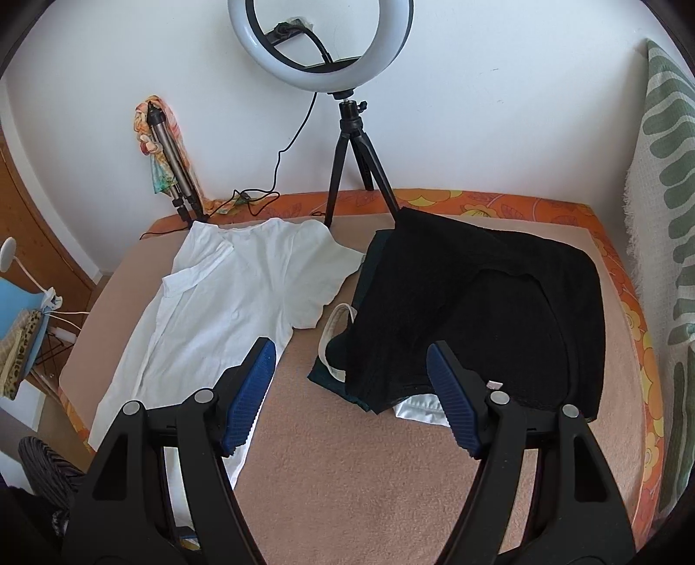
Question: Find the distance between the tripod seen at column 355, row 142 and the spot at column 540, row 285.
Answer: 30.9 centimeters.

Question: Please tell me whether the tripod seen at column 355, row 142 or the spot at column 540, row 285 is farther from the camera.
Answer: The tripod seen at column 355, row 142.

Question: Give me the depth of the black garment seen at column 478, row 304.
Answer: 21.9 centimeters.

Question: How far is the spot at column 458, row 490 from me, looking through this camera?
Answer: 17.6 centimeters.

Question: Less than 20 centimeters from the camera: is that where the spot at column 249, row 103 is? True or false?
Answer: False.

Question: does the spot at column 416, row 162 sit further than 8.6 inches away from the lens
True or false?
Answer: True.

